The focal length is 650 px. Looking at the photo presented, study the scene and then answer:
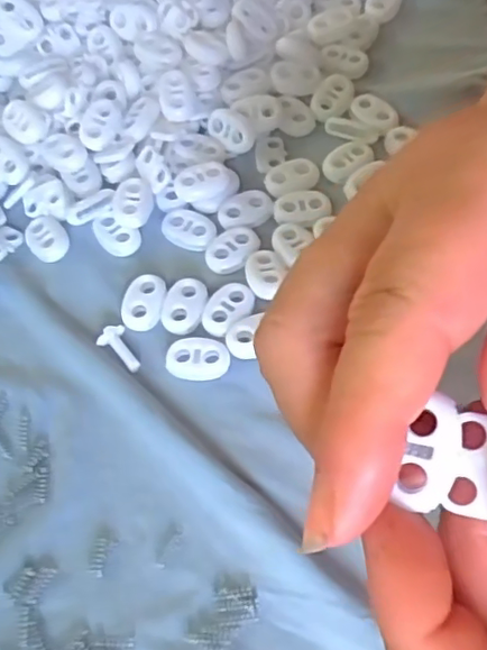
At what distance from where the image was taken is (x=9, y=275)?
250 millimetres

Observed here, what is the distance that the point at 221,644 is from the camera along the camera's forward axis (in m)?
0.18

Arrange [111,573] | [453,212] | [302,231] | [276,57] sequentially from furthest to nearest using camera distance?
1. [276,57]
2. [302,231]
3. [111,573]
4. [453,212]

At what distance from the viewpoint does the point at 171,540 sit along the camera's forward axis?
20.0 centimetres

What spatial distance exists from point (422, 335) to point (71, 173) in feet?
0.63

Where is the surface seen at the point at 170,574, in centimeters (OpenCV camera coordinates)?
(-2.3, 7.6, 19.5)

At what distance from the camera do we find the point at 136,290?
9.42 inches

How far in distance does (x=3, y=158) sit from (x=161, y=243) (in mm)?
75

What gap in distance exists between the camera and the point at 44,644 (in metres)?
0.19

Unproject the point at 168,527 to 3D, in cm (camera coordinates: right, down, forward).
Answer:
(-2.4, 6.4, 20.2)

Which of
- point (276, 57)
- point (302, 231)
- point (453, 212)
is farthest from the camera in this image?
point (276, 57)

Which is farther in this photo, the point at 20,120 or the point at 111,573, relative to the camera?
the point at 20,120

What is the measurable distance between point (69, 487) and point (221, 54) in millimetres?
186

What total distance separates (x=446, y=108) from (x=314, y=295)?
190mm

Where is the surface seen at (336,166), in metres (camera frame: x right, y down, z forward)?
(0.037, -0.063, 0.263)

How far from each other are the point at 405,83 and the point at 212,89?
0.09 m

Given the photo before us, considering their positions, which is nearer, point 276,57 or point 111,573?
point 111,573

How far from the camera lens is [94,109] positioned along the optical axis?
0.27m

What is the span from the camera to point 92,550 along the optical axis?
19.9 cm

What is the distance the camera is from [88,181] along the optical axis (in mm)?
262

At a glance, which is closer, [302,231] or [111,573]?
[111,573]

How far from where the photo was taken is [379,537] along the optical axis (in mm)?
112

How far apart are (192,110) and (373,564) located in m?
0.21
